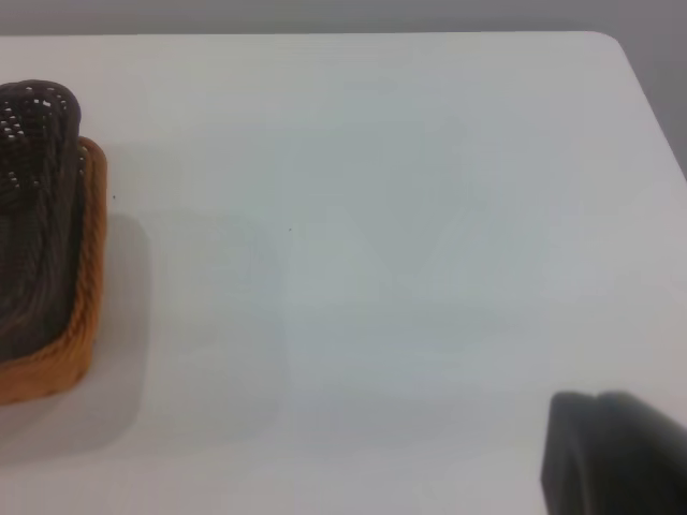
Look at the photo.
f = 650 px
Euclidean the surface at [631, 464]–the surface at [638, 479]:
0.004 m.
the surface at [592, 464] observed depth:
0.099 m.
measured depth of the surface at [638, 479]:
0.094 m.
